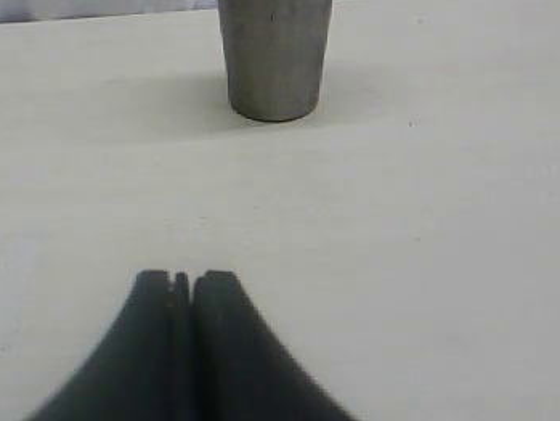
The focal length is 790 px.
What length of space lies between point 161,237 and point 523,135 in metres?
0.236

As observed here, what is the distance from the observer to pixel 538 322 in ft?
1.229

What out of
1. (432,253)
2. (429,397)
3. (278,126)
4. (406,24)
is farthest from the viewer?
(406,24)

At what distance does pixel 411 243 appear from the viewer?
417mm

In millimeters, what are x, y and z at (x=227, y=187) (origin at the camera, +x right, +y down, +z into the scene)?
(-31, -13, 457)

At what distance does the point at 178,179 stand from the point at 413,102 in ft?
0.579

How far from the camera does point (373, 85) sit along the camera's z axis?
56.0 cm

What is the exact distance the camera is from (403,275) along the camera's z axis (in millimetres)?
398

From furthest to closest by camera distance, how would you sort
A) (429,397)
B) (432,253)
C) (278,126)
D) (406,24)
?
(406,24) → (278,126) → (432,253) → (429,397)

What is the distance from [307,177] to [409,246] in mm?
79

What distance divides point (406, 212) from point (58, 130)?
0.754 ft

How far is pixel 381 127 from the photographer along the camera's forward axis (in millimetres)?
513

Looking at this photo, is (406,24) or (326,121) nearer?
(326,121)

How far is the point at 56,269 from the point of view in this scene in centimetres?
39.8

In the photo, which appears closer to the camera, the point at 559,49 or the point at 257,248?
the point at 257,248

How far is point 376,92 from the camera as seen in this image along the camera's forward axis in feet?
1.808

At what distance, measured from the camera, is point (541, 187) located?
45.9 centimetres

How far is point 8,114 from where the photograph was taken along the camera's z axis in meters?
0.523

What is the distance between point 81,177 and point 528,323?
10.04 inches

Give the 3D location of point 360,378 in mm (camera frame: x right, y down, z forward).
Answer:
(33, 70, 346)

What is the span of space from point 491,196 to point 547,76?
16.2 cm

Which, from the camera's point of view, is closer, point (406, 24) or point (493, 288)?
point (493, 288)

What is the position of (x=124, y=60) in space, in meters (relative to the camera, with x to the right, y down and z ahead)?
(-0.118, -0.114, 0.589)
